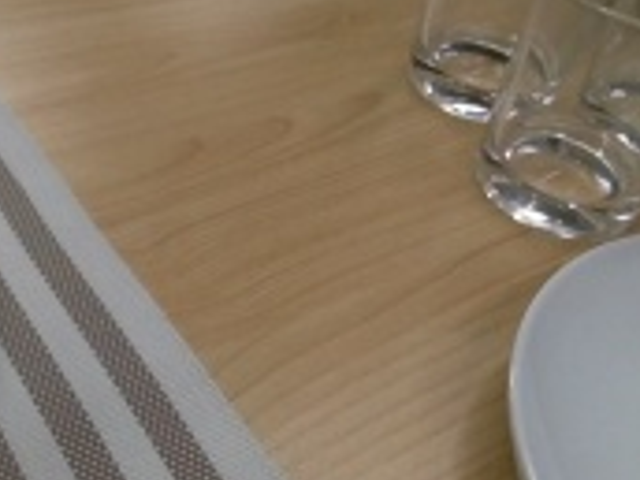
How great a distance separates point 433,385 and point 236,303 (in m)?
0.066

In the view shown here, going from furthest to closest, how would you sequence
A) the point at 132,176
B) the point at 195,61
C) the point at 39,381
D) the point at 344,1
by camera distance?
the point at 344,1 > the point at 195,61 > the point at 132,176 > the point at 39,381

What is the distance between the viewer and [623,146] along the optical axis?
29.0 centimetres

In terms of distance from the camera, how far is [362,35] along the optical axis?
409 mm

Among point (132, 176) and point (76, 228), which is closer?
point (76, 228)

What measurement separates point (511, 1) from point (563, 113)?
0.064 m

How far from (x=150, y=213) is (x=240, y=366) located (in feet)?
0.239

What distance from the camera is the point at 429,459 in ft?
0.744

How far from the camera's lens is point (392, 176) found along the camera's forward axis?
0.325 m

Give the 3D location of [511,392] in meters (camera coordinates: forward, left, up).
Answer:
(0.218, -0.049, -0.040)

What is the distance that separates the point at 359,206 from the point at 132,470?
0.465 ft

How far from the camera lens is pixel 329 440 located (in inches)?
8.81

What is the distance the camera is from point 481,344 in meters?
0.266

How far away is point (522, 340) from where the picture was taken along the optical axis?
233mm

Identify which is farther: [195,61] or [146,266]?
[195,61]

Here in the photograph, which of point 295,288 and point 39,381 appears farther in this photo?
point 295,288

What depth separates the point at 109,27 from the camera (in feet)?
1.217

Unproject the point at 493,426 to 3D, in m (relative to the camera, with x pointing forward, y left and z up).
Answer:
(0.241, -0.050, -0.055)

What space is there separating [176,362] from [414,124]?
0.171 m

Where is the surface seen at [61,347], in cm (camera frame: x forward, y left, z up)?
(22.7, 7.6, -3.1)

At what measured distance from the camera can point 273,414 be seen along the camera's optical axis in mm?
226

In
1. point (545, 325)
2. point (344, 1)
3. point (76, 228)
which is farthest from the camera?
point (344, 1)

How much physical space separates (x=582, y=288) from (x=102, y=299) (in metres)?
0.148
